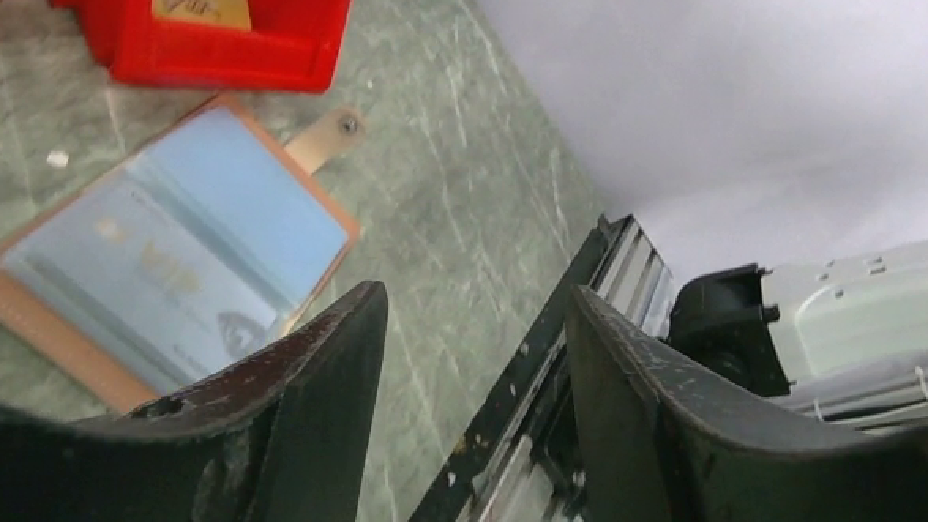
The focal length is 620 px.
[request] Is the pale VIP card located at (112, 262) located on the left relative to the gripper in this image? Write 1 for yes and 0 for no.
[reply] 1
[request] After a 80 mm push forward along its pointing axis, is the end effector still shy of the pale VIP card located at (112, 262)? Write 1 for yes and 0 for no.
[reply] 0
